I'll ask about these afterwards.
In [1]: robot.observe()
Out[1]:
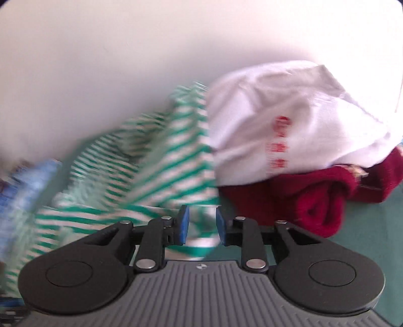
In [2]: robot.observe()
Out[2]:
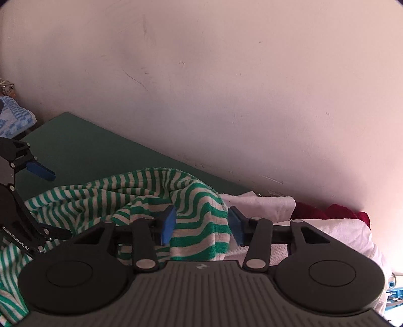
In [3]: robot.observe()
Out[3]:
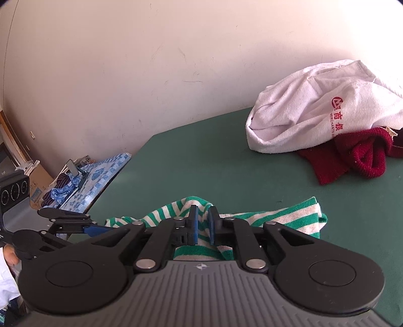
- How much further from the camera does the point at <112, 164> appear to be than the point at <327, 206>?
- 511 millimeters.
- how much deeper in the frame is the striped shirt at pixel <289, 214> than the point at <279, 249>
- 88 millimeters.
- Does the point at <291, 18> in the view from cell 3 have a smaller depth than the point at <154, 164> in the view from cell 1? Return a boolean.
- False
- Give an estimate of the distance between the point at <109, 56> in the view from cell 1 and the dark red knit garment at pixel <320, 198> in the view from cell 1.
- 516 millimeters.
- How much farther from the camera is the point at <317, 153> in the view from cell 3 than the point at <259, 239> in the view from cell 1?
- 162 millimeters.
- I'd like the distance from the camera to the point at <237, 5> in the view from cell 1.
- 270 millimeters.
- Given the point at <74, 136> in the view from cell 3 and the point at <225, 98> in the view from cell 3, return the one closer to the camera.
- The point at <225, 98> in the view from cell 3.
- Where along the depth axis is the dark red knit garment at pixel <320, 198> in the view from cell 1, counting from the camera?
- 138 millimeters.
